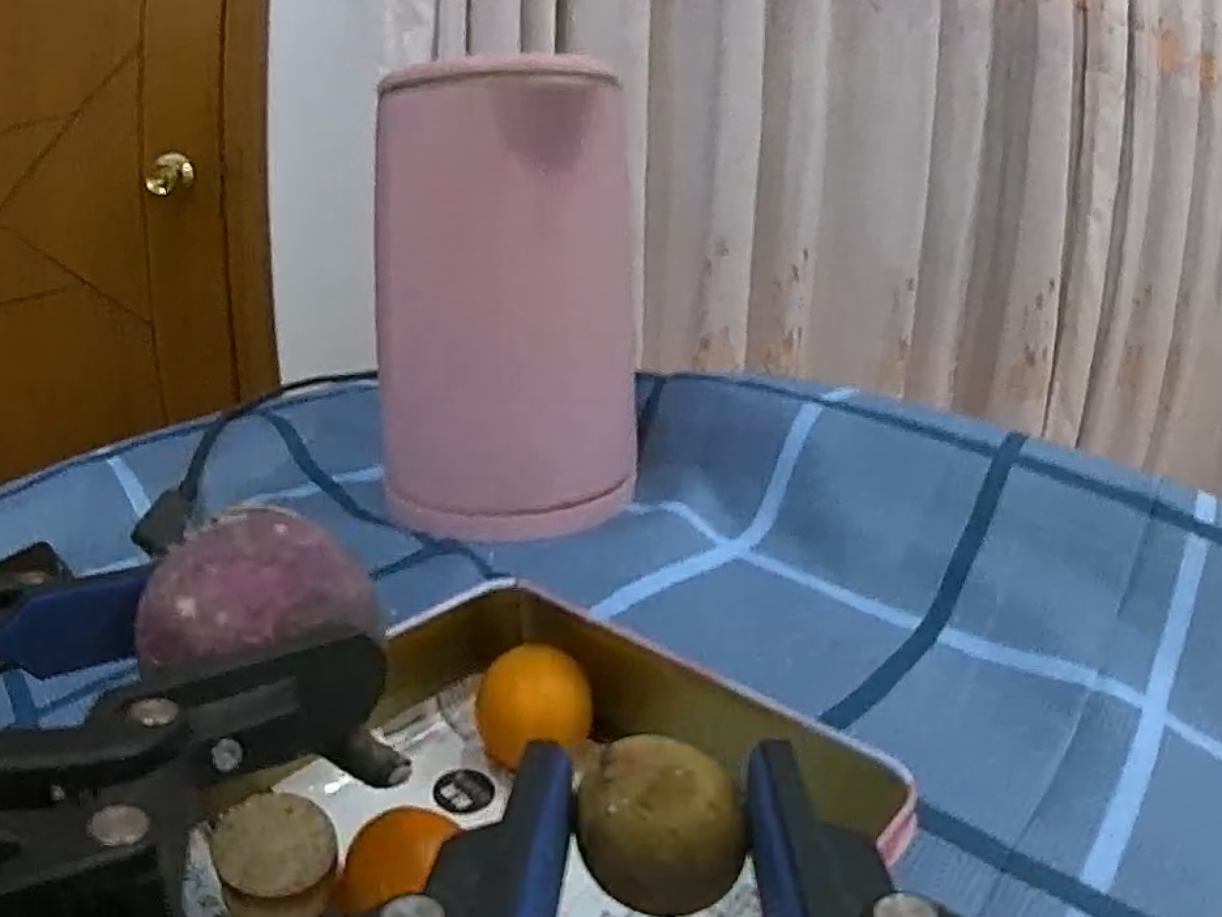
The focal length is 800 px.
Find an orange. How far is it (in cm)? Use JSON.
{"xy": [533, 694], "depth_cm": 22.7}
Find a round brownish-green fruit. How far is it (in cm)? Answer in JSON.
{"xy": [657, 817], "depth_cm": 10.6}
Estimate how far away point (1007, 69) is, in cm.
104.8
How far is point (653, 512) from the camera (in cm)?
40.3
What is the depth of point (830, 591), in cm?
35.1
